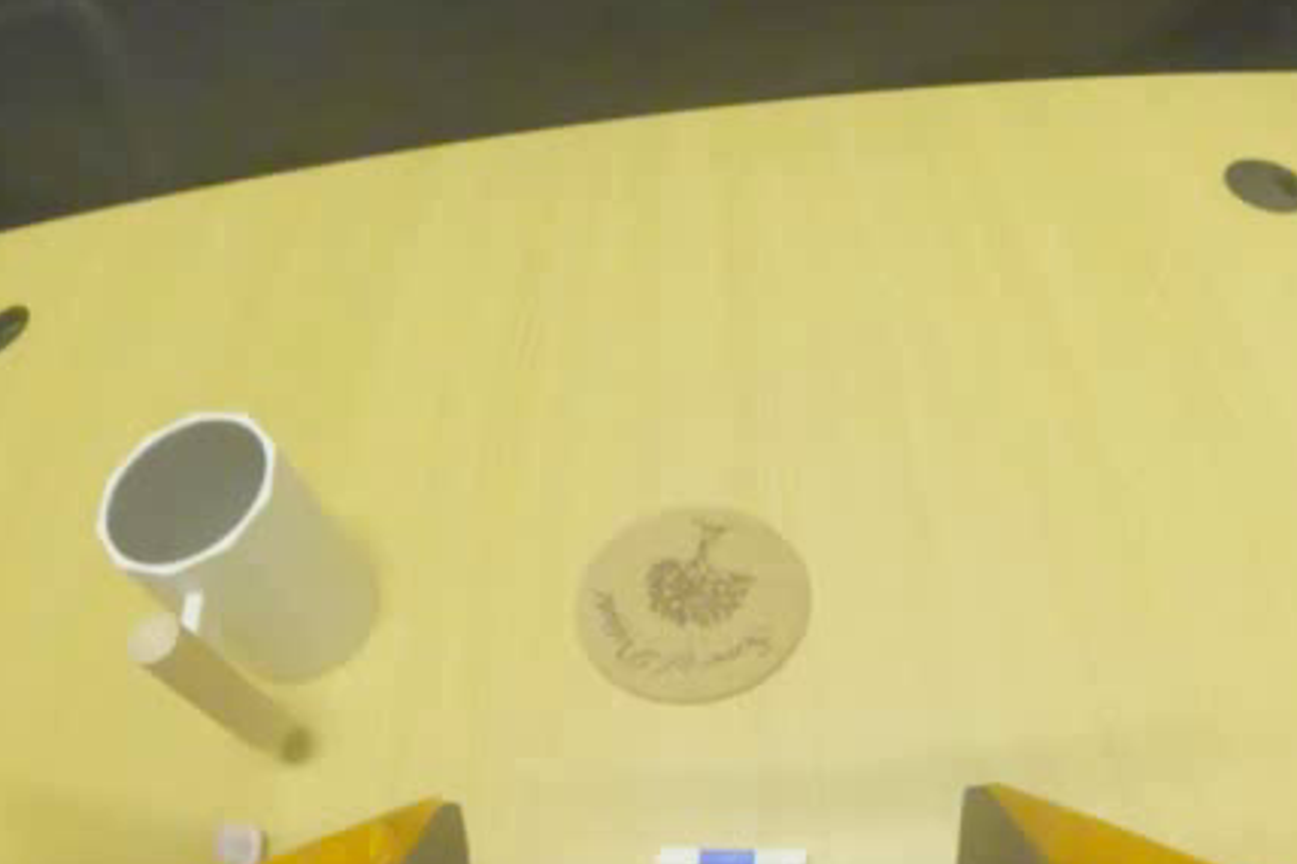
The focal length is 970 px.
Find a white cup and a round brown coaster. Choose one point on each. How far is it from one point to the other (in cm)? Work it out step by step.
White cup: pixel (231, 547), depth ≈ 31.6 cm
Round brown coaster: pixel (689, 598), depth ≈ 39.1 cm
Difference in the image plane ≈ 16.7 cm
Depth difference = 39.1 − 31.6 = 7.5 cm
Distance = √(difference in the image plane² + depth difference²) = √(16.7² + 7.5²) = 18.3 cm
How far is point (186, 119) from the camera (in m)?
0.71
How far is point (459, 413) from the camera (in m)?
0.50
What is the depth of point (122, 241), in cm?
70.9
